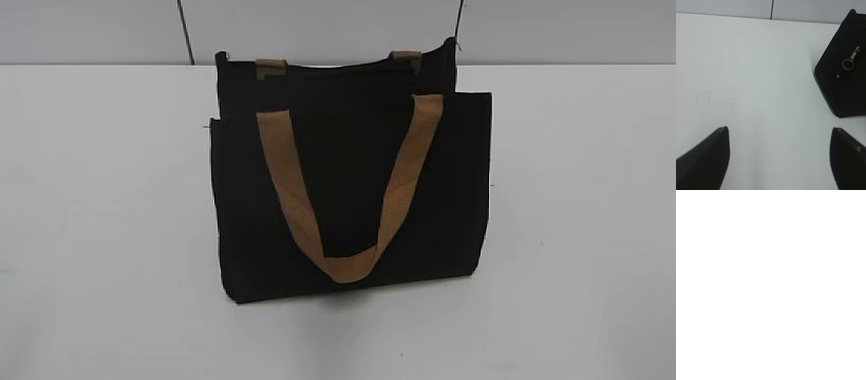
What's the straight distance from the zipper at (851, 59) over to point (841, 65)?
1.1 inches

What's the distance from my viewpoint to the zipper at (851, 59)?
12.6 inches

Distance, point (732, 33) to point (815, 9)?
10.6 inches

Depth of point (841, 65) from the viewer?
13.6 inches

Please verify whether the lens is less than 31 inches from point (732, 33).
yes

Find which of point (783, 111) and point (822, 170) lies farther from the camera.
point (783, 111)

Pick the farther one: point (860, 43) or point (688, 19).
point (688, 19)

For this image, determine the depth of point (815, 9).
23.0 inches

